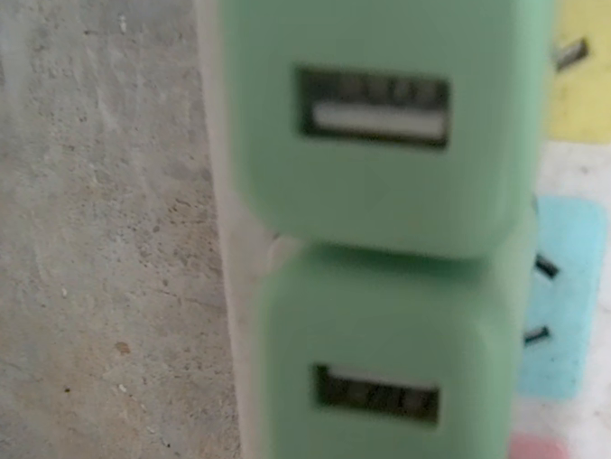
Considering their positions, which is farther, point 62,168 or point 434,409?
point 62,168

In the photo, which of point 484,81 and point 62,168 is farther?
point 62,168

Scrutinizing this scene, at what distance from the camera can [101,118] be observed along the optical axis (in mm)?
151

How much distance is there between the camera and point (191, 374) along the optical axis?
16.6cm

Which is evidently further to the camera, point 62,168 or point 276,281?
point 62,168

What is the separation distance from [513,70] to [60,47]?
0.415 feet

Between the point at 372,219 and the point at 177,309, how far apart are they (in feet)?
0.386

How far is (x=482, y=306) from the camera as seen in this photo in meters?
0.051

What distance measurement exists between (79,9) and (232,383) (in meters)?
0.085

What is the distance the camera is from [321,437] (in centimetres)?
6.0

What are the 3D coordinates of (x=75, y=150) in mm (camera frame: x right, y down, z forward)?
(-49, -15, 157)

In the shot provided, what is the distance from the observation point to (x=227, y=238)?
0.112 m

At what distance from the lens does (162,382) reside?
17.1cm

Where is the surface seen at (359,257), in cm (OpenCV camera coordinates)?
(0.5, 0.3, 5.5)

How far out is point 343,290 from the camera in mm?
54

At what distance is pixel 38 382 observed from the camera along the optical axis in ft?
0.612

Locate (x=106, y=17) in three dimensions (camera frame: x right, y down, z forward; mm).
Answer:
(-38, -39, 143)

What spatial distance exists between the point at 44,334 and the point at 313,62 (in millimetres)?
152

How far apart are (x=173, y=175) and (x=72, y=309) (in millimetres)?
49

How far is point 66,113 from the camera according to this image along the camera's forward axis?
0.507 ft
